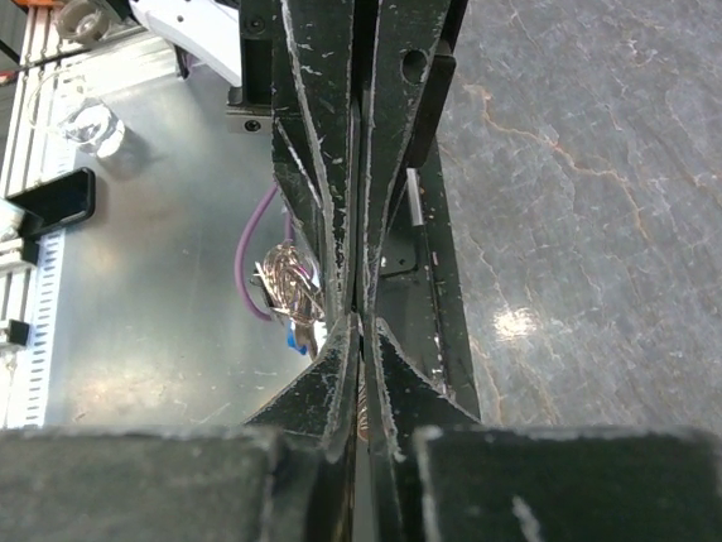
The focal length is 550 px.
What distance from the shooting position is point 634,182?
0.534 m

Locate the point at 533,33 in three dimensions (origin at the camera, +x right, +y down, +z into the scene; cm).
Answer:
(20.0, -27.6, 62.2)

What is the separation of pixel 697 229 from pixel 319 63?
485mm

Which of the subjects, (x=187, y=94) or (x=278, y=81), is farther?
(x=187, y=94)

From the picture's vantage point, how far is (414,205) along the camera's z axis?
59.4 cm

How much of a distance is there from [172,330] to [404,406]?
0.583 metres

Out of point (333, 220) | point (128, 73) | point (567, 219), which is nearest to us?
point (333, 220)

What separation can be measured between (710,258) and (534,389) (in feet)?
0.662

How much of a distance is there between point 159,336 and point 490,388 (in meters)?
0.372

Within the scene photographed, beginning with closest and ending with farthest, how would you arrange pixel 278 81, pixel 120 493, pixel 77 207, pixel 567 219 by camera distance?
pixel 120 493
pixel 278 81
pixel 567 219
pixel 77 207

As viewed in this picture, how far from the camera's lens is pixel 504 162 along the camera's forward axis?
1.902 feet

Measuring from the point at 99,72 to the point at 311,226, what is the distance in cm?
76.8

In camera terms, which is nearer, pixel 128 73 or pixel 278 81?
pixel 278 81

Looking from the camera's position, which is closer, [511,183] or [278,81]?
[278,81]

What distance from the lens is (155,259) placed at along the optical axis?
0.662 meters

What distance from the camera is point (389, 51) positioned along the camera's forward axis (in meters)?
0.146

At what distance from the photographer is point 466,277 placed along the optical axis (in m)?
0.552

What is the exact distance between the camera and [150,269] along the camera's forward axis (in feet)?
2.162

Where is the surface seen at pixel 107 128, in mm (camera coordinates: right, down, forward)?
(-332, -188, 713)

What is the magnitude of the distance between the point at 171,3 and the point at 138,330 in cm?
36.1

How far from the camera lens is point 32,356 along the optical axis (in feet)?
2.186

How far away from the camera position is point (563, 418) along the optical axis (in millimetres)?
485

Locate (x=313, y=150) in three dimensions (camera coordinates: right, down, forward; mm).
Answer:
(-13, -34, 152)
